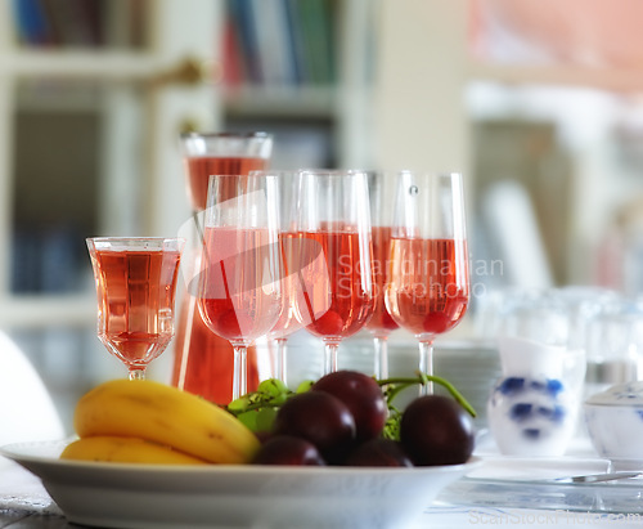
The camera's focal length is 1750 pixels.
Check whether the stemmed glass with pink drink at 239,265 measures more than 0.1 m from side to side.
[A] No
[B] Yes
A
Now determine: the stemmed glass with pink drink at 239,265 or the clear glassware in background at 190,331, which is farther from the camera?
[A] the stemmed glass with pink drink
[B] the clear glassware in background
B
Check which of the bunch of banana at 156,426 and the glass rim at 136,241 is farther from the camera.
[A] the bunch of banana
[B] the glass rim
B
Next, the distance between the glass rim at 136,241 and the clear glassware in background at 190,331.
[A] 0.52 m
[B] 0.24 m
B
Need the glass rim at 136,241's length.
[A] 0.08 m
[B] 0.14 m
A
